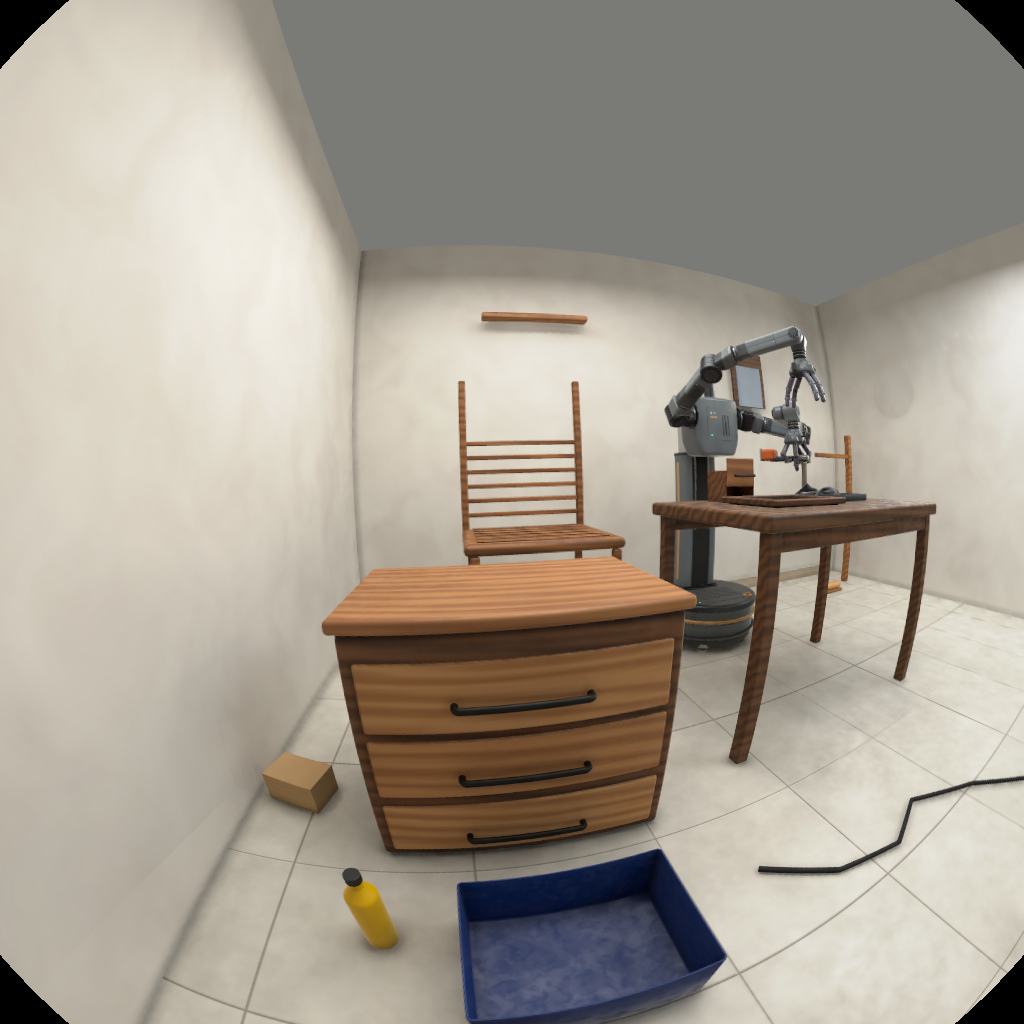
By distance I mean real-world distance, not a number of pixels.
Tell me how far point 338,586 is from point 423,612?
153.4 centimetres

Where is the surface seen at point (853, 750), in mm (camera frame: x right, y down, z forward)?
(1128, 788, 844)

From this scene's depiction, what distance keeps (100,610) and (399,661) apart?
596 mm

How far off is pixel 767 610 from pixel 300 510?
5.652 feet

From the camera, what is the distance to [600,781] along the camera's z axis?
2.544 feet

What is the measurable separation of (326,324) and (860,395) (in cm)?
410.8

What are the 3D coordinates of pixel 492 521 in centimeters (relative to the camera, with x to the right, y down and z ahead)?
(-12.5, 6.1, 260.6)

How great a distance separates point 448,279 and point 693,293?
1.891 metres

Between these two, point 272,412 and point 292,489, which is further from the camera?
point 292,489

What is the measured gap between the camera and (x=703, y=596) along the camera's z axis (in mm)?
1972

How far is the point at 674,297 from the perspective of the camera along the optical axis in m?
2.673

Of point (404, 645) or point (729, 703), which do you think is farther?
point (729, 703)

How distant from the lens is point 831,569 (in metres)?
3.059

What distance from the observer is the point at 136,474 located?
22.89 inches

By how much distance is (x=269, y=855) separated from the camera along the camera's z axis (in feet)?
2.074

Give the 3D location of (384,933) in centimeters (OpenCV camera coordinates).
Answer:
(-23.8, 78.5, 44.0)

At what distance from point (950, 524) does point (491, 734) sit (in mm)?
3441

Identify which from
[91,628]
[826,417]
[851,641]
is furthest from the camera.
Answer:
[826,417]

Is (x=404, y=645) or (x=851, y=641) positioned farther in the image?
(x=851, y=641)

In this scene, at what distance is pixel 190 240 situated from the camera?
0.626 m

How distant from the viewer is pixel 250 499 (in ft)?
3.672

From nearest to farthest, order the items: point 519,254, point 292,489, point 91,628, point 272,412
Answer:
1. point 91,628
2. point 272,412
3. point 292,489
4. point 519,254

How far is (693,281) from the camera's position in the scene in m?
2.687
